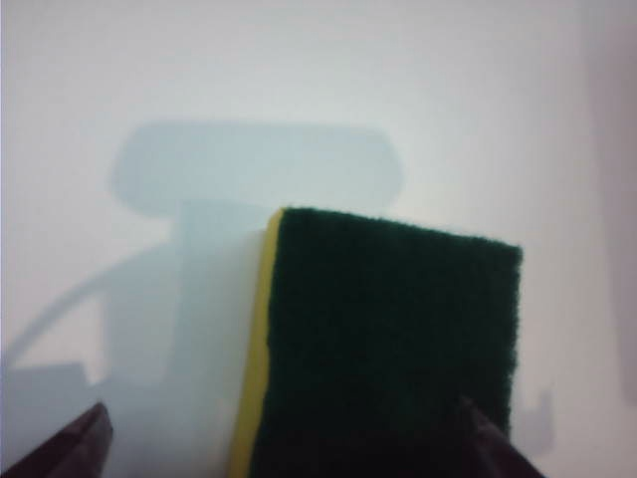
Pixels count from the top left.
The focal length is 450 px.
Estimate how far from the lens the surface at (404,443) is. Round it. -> 11 centimetres
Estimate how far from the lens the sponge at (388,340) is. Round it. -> 11 centimetres
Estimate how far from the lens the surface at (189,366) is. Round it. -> 13 centimetres
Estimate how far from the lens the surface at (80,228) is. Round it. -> 12 centimetres
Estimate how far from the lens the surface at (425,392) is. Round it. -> 12 centimetres
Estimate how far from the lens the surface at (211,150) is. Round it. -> 14 centimetres
